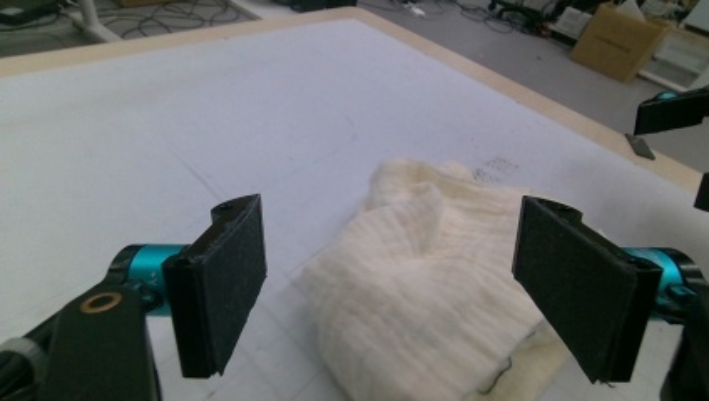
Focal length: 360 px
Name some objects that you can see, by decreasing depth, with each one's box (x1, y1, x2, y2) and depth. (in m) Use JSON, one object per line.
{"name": "cardboard box", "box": [570, 3, 669, 82], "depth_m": 2.427}
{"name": "cream cloth", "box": [304, 160, 567, 401], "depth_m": 0.135}

